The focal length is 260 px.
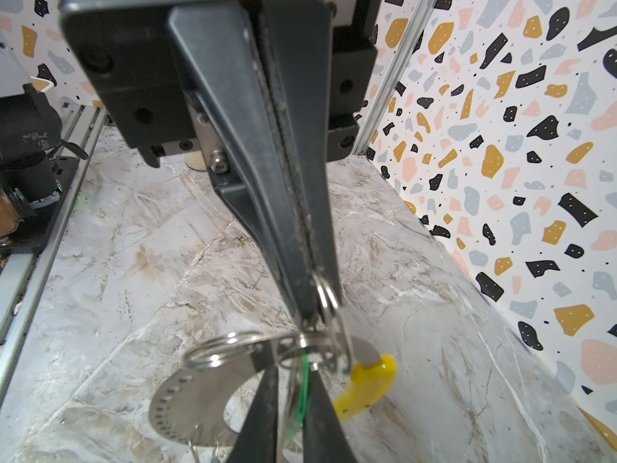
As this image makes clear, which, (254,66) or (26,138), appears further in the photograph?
(26,138)

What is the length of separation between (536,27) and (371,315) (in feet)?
1.879

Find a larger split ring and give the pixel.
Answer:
(223, 348)

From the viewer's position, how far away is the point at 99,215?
37.6cm

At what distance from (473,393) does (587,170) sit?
381 millimetres

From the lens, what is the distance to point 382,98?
2.624ft

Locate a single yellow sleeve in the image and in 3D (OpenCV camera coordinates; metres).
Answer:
(367, 383), at (0.021, 0.051, 0.096)

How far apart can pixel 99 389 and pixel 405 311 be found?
1.390ft

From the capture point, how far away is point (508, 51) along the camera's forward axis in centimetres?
53.8

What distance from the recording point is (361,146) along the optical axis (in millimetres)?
888

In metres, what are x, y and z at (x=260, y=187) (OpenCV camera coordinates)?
(-0.012, -0.010, 0.061)

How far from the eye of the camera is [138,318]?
299mm

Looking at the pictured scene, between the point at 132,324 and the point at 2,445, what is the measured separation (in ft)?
0.401

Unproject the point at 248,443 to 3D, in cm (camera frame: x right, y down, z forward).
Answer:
(-1.4, 4.7, 6.1)

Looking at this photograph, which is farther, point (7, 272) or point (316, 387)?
point (7, 272)

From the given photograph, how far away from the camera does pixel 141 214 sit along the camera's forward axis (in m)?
0.404

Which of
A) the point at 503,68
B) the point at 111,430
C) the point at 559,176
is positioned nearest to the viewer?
the point at 111,430

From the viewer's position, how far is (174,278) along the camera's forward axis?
1.142ft

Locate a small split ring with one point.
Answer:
[327,300]

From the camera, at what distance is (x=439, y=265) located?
1.885 ft
